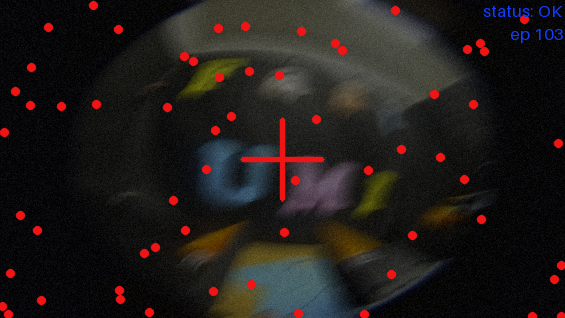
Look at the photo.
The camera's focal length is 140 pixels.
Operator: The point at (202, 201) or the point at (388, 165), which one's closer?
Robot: point at (202, 201)
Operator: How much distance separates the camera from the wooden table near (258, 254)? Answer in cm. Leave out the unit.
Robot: 58.6
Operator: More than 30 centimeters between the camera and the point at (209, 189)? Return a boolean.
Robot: True
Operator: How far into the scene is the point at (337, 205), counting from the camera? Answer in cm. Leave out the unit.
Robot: 67.7
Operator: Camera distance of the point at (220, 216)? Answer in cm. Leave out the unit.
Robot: 62.5
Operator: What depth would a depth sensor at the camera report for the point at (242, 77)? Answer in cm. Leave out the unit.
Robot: 65.0
